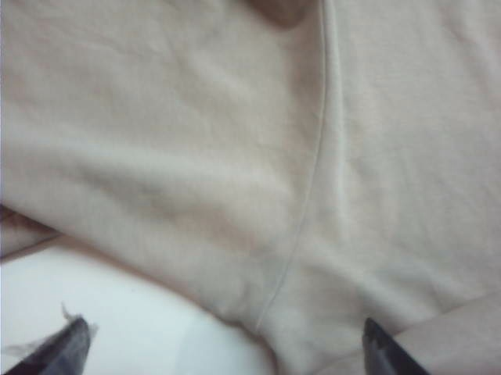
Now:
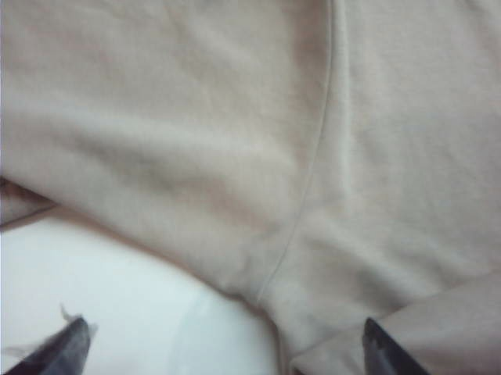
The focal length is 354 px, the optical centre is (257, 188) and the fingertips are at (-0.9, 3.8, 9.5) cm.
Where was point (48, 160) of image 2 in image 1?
[54, 191]
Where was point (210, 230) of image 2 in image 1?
[210, 258]
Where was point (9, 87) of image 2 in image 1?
[17, 121]
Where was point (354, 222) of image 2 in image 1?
[350, 248]
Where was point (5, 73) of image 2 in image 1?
[12, 106]
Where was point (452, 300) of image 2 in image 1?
[446, 324]
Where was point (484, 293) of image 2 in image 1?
[478, 317]
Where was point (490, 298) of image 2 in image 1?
[484, 322]
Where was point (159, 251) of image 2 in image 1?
[160, 279]
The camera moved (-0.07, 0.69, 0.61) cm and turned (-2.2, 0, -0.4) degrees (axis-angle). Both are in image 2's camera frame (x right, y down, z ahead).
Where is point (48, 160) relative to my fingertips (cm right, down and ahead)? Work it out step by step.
In image 1: (54, 191)
Lens distortion: small
Corrected for the turn = (54, 191) rotated by (2.2, 0, 0.4) degrees = (54, 176)
Parallax in y = 176 − 160 = 16 px
Pixels from centre = 176 − 188 = -12 px
Depth = (focal length × move down − pixels from centre × move ahead) / parallax = (354 × 0.69 − (-12) × 0.61) / 16 = (244.26 − (-7.32)) / 16 = 251.58 / 16 = 15.7 cm
Right of the camera = (x − centre x) × depth / focal length = (48 − 257) × 15.7 / 354 = -9.3 cm
Down from the camera = (y − centre y) × depth / focal length = (160 − 188) × 15.7 / 354 = -1.2 cm
From the fingertips = (right, down, depth) − fingertips = (-9.3, -1.2, 15.7) − (-0.9, 3.8, 9.5) = (-8.4, -5.0, 6.2) cm
Is that point where the fingertips would close? no
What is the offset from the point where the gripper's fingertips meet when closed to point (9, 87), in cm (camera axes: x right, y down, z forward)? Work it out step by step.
In image 1: (17, 121)
Lens distortion: small
Corrected for the turn = (17, 121) rotated by (2.2, 0, 0.4) degrees = (16, 105)
Parallax in y = 105 − 87 = 18 px
Pixels from centre = 105 − 188 = -83 px
Depth = (focal length × move down − pixels from centre × move ahead) / parallax = (354 × 0.69 − (-83) × 0.61) / 18 = (244.26 − (-50.63)) / 18 = 294.89 / 18 = 16.4 cm
Right of the camera = (x − centre x) × depth / focal length = (9 − 257) × 16.4 / 354 = -11.5 cm
Down from the camera = (y − centre y) × depth / focal length = (87 − 188) × 16.4 / 354 = -4.7 cm
From the fingertips = (right, down, depth) − fingertips = (-11.5, -4.7, 16.4) − (-0.9, 3.8, 9.5) = (-10.6, -8.5, 6.9) cm
Is that point where the fingertips would close? no
